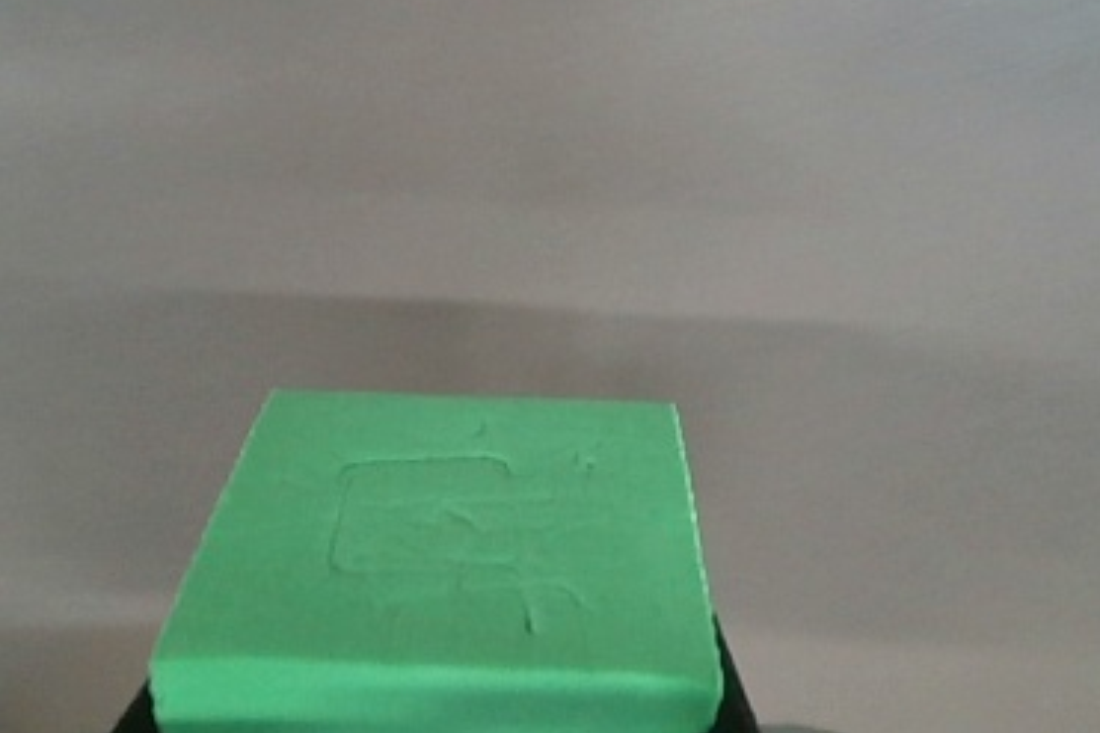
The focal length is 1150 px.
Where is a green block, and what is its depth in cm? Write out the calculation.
Pixel: (437, 684)
Opposite edges: (152, 670), (719, 670)
Span in the image = 719 - 152 = 567 px
Actual span ~ 6.0 cm
Distance = focal length * actual span / span in the image = 1150 * 6.0 / 567 = 12.2 cm
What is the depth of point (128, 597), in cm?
25.2
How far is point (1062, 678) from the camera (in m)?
0.248
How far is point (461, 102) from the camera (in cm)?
21.9
